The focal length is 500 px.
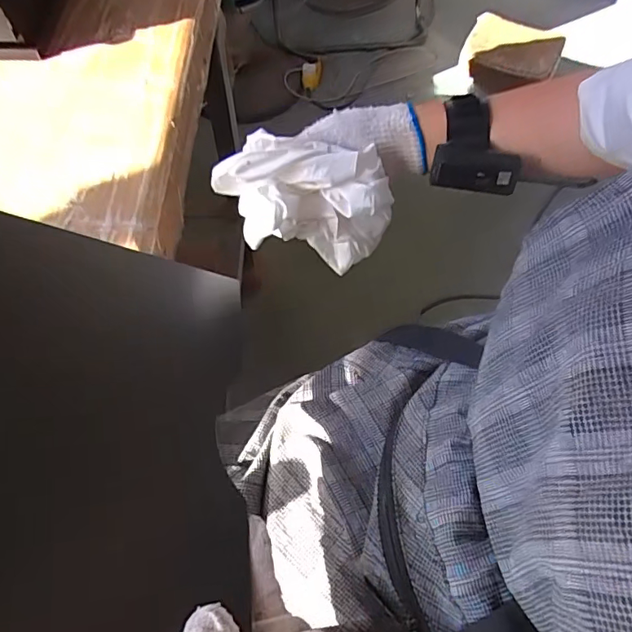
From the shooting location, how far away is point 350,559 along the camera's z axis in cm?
35.8

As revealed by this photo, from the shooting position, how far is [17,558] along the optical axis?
0.547 meters

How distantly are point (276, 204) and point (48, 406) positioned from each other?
36.6 centimetres

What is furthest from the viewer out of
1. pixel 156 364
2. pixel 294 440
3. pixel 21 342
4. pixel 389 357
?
pixel 156 364

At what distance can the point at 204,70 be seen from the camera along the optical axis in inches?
25.64

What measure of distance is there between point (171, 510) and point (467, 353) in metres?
0.419

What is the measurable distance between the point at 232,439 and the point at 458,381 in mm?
195

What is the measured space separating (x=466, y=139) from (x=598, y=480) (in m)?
0.313

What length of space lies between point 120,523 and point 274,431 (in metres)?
0.308

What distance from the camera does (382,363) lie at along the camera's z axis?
0.437 m

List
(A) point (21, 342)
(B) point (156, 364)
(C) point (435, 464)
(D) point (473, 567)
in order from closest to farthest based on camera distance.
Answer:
(D) point (473, 567) → (C) point (435, 464) → (A) point (21, 342) → (B) point (156, 364)

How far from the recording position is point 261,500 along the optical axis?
37.6 centimetres

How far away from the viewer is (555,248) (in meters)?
0.261

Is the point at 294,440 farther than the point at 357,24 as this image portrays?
No

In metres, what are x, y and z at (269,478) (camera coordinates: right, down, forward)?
(-0.035, 0.124, 0.385)

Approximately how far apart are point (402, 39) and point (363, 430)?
2114 millimetres

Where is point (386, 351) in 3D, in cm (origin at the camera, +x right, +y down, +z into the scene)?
(6.2, 3.2, 44.2)

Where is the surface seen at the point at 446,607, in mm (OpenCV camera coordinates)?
(79, 176, 301)

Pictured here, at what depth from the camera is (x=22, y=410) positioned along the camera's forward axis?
0.560m

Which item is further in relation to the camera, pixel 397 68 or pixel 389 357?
pixel 397 68

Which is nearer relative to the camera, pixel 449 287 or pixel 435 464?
pixel 435 464

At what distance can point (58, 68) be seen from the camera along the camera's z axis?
558mm

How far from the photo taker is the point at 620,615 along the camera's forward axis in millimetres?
159
